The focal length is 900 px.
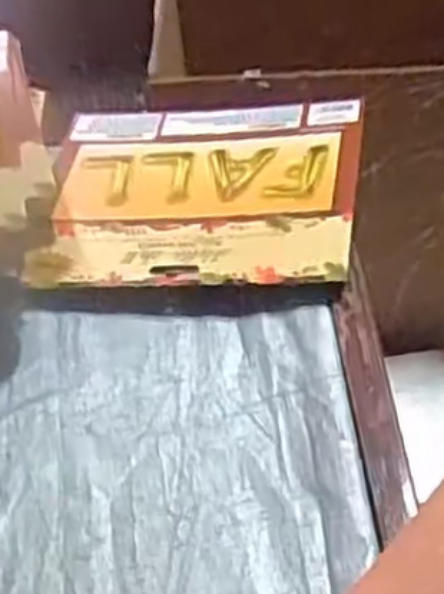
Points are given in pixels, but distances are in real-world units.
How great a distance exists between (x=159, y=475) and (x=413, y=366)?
81.5cm

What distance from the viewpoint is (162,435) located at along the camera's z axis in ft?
1.48

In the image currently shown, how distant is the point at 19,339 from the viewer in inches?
19.92

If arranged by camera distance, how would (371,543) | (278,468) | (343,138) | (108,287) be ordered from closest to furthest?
(371,543) → (278,468) → (108,287) → (343,138)

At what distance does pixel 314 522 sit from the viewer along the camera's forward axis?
39.8 centimetres

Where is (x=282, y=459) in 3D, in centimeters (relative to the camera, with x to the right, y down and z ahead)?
(2.9, 7.8, 42.6)

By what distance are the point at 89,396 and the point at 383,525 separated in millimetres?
172

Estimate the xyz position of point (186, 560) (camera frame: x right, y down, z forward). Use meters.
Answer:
(-0.016, 0.119, 0.399)

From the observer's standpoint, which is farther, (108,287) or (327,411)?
(108,287)

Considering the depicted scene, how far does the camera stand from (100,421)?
1.516 ft

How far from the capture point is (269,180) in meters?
0.55

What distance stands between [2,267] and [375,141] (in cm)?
59.2

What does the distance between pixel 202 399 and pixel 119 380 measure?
0.05m

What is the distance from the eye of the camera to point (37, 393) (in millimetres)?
478

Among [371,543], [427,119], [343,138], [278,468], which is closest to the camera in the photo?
[371,543]

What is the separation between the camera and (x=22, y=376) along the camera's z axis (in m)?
0.49

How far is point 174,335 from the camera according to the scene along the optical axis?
496mm

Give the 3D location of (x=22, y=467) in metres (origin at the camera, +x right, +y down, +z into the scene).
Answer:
(-0.099, 0.085, 0.447)

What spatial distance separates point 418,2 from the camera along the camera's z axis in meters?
1.45

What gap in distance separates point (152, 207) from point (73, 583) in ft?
0.77

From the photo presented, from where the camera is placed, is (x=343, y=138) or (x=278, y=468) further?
(x=343, y=138)

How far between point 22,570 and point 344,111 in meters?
0.34

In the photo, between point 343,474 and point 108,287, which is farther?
point 108,287
